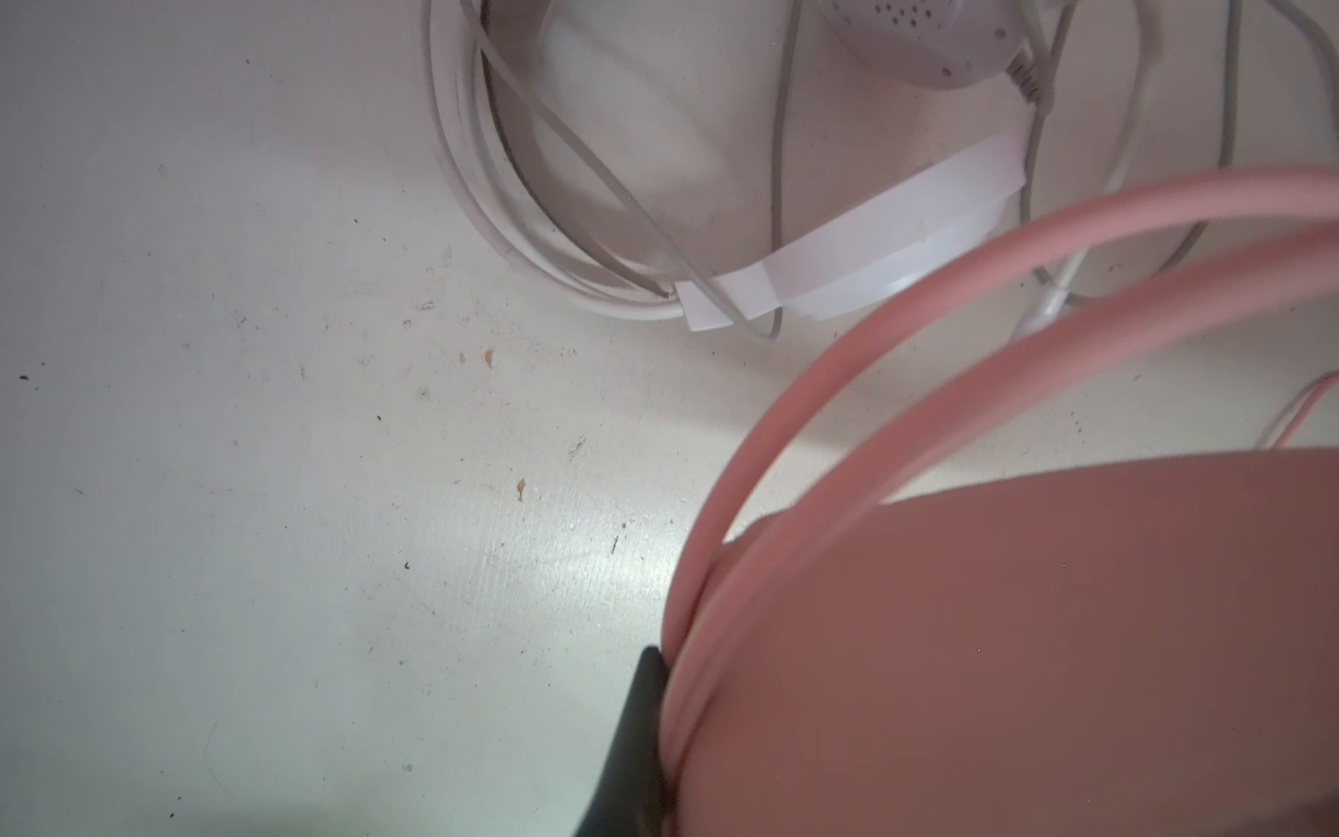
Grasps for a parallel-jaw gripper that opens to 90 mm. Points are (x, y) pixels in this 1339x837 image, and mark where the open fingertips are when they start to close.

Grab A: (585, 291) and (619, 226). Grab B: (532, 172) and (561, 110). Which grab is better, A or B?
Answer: A

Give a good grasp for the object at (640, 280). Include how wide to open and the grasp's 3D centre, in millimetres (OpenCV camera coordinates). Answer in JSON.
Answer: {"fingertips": [[582, 287], [615, 225]], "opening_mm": 30, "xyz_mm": [-33, -65, 209]}

